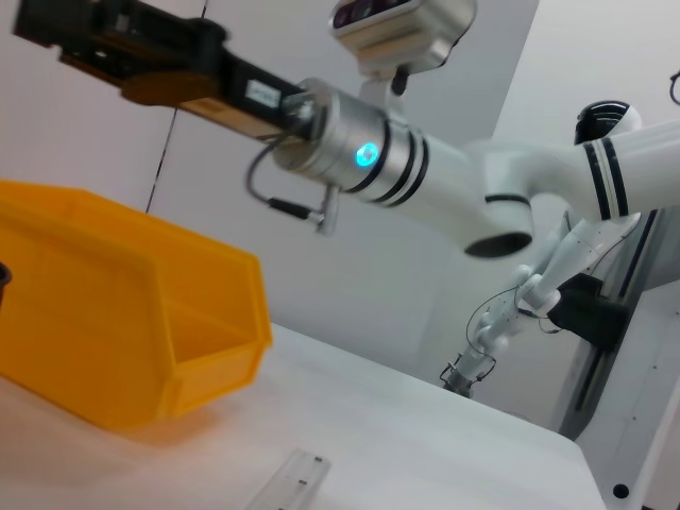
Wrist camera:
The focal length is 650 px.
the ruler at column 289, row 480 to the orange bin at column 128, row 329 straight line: 5.8 inches
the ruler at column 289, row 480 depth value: 17.1 inches
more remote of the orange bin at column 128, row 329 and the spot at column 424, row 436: the spot at column 424, row 436
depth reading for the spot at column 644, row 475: 74.7 inches
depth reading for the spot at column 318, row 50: 32.6 inches
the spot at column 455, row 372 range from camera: 78.4 inches
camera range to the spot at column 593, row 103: 79.1 inches
